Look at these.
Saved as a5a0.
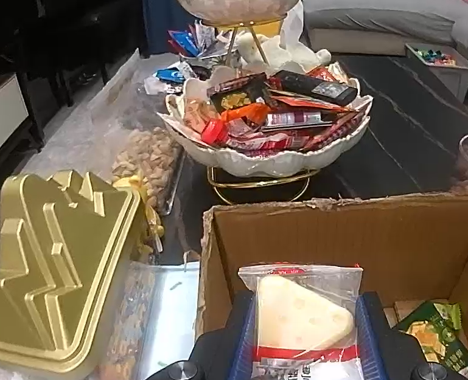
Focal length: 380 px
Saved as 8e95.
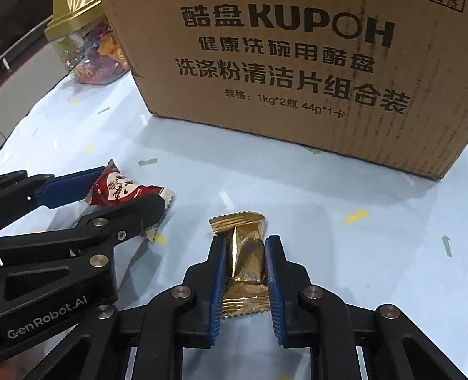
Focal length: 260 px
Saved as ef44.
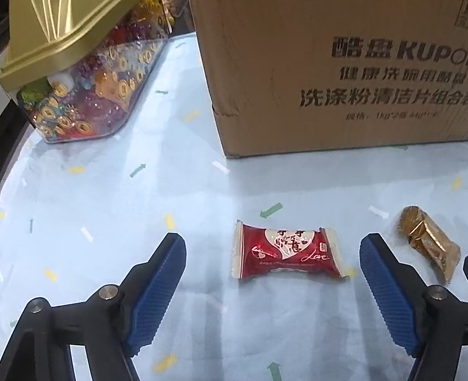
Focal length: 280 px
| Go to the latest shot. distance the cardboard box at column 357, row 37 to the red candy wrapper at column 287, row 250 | 117 mm |
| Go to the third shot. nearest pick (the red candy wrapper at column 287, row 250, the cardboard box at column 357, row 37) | The cardboard box |
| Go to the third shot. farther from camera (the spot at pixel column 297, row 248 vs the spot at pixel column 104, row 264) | The spot at pixel column 104, row 264 |
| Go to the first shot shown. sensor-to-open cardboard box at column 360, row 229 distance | 276 mm |
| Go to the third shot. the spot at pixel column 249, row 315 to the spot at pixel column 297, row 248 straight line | 47 mm |
